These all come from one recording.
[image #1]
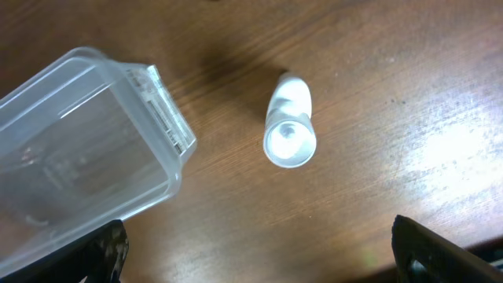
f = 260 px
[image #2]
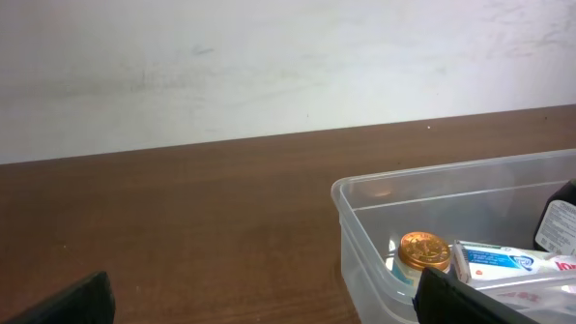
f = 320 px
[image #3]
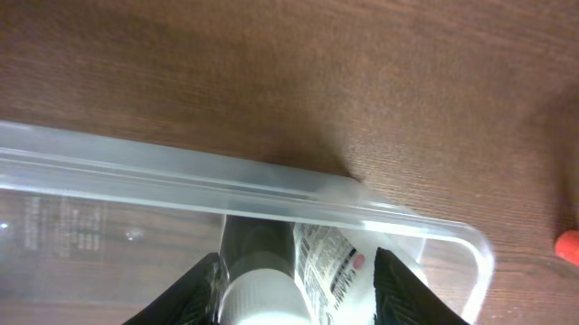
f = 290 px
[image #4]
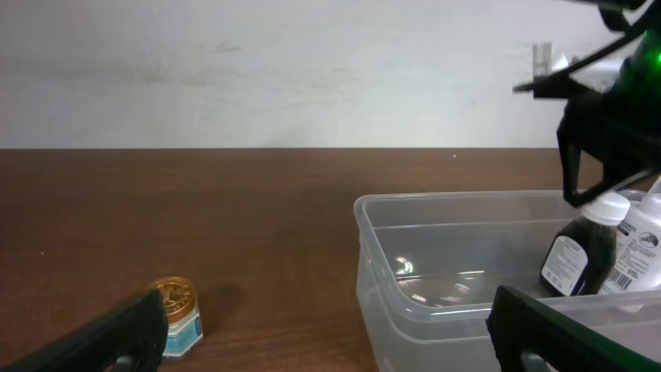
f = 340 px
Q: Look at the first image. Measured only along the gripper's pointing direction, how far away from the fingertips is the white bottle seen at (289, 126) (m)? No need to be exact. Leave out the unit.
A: 0.06
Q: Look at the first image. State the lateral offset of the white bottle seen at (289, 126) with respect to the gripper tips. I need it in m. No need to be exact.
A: right by 0.02
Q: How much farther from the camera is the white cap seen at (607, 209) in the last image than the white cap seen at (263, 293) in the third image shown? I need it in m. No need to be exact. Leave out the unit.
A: 0.20
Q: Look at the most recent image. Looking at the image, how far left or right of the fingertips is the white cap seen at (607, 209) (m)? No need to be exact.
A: right by 0.24
